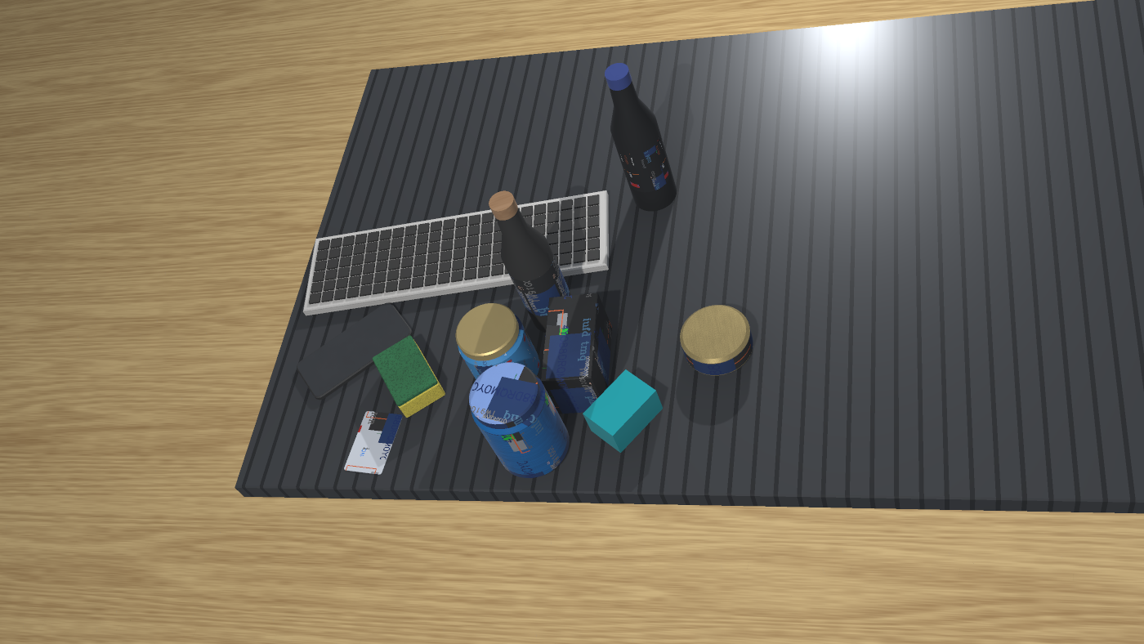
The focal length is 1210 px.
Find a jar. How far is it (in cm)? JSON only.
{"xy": [519, 420], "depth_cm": 134.4}
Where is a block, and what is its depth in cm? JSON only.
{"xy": [623, 410], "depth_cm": 141.5}
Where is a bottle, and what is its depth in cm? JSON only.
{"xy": [639, 143], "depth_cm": 152.5}
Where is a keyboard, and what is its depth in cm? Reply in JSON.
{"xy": [449, 254], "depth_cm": 166.0}
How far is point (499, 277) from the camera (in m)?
1.617
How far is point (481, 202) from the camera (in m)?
1.724
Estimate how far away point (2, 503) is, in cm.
266.8
